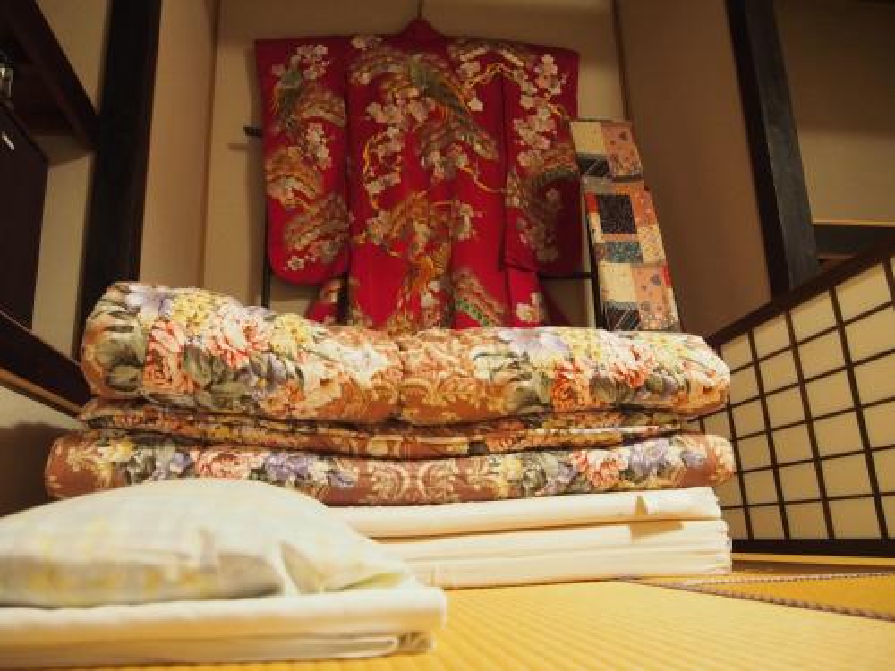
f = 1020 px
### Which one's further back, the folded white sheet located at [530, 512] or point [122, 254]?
point [122, 254]

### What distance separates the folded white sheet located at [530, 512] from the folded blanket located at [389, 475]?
24 centimetres

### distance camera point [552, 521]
167 centimetres

